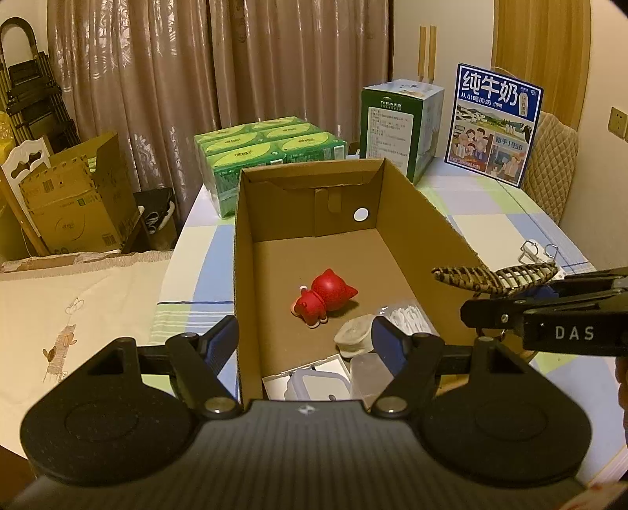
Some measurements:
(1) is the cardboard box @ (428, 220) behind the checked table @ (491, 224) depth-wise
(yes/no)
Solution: no
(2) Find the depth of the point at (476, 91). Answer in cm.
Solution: 54.8cm
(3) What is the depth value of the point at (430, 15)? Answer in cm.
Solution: 75.6cm
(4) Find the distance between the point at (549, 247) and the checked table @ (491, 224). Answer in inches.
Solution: 5.6in
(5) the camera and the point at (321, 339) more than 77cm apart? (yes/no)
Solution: no
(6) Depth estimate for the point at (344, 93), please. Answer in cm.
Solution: 132.2cm
